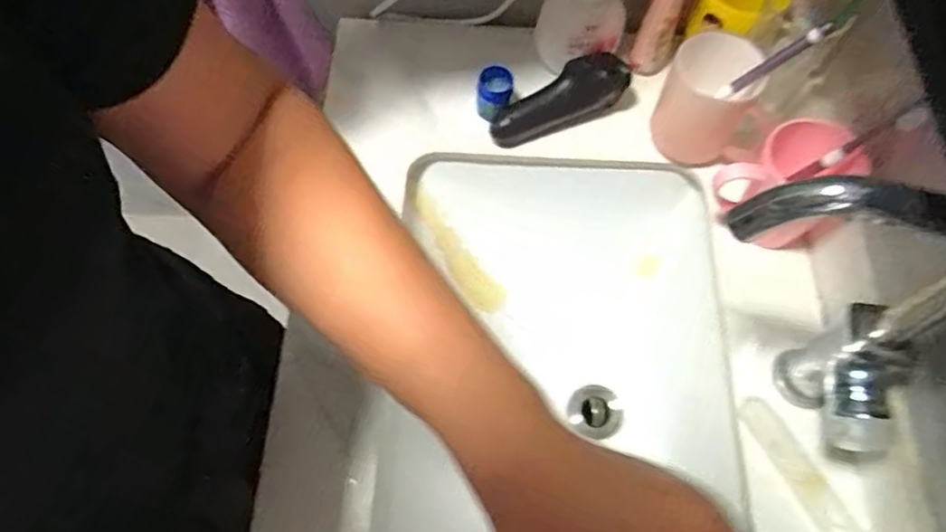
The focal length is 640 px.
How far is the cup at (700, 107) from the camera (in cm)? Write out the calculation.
Edges: (742, 37), (666, 158)
Physical size ≈ 13.8 cm
Apparent size = √((742 - 666)² + (158 - 37)²) = 143 px
Depth = focal length × physical size / apparent size = 640 × 13.8 / 143 = 61.8 cm
